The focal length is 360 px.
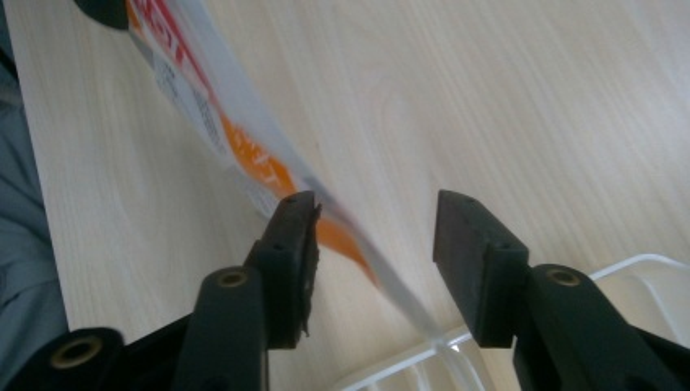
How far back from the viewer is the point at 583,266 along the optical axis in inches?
9.88

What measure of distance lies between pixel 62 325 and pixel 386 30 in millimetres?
334

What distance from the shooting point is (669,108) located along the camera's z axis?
0.938ft

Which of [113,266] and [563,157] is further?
[563,157]

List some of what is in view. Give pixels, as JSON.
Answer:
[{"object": "packet", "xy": [243, 153]}]

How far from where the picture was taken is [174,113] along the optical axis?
26.2 cm

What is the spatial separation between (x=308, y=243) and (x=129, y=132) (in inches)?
9.21

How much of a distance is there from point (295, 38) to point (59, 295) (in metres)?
0.26

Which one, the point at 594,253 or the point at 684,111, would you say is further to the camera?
the point at 684,111

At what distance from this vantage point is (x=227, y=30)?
281 mm

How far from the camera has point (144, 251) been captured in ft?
0.78

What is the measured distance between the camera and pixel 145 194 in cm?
24.7

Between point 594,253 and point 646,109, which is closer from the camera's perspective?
point 594,253

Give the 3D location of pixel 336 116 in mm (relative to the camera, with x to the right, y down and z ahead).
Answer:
(-6, -60, 269)

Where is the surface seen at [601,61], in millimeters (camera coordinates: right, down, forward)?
(215, -112, 293)

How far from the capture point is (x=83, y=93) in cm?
26.1

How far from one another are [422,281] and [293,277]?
18.7 cm

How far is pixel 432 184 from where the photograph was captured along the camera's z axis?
0.26 metres
